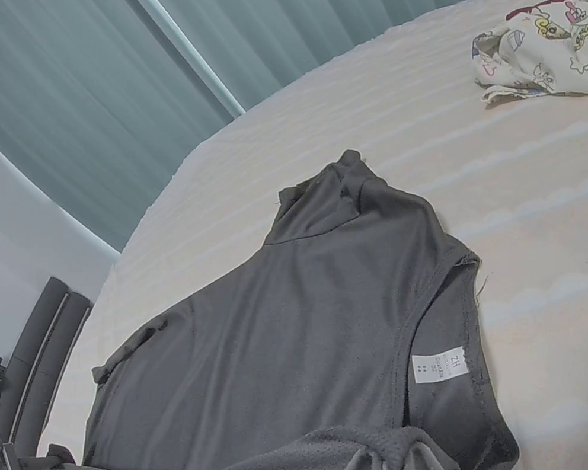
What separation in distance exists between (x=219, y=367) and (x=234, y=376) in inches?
1.08

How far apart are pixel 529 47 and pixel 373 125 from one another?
0.803ft

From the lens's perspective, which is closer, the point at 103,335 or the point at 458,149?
the point at 458,149

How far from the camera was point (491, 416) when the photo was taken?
0.12 m

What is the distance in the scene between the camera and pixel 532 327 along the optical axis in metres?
0.14

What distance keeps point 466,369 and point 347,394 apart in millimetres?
85

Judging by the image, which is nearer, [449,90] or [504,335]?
[504,335]

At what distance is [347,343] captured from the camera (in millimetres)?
219

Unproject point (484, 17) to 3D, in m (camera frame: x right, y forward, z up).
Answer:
(0.422, 0.595, 0.568)

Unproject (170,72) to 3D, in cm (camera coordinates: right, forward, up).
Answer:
(-65.8, 152.2, 82.5)

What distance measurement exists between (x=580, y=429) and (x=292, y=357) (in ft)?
0.70

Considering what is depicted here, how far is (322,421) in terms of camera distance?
18.7 cm

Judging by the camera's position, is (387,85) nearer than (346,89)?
Yes

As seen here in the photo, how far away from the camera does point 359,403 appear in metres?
0.18

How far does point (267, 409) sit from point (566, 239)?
26.4 cm

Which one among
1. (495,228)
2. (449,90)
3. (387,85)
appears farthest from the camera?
(387,85)

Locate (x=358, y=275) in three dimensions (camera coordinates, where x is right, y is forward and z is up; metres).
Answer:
(0.054, 0.256, -0.034)

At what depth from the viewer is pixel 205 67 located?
4.897 feet

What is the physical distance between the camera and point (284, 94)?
110.4cm

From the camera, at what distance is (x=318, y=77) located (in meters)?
0.98

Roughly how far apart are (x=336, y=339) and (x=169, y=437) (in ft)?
0.71

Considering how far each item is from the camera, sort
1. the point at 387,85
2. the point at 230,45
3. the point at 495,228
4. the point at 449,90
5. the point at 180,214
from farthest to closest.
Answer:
the point at 230,45 > the point at 180,214 > the point at 387,85 > the point at 449,90 > the point at 495,228

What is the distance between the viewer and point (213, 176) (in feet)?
2.81
